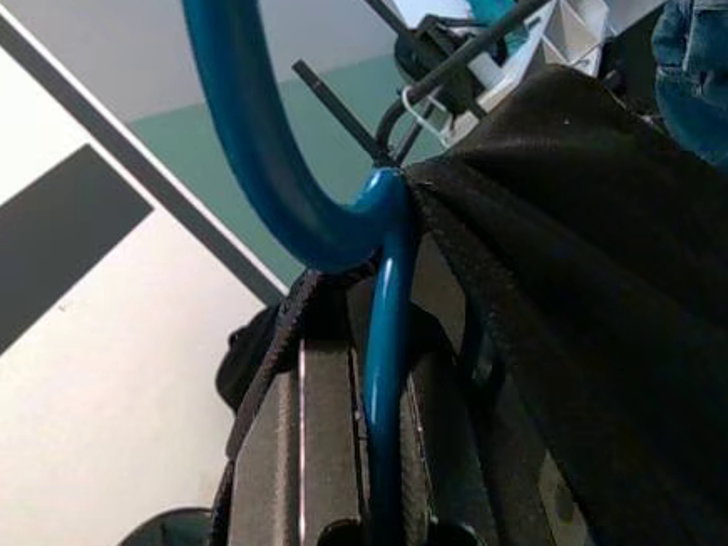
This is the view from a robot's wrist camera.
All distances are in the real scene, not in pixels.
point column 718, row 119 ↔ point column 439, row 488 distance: 62 cm
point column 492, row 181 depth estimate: 12 cm
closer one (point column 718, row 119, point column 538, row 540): point column 538, row 540
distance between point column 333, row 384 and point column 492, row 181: 5 cm
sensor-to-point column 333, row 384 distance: 8 cm
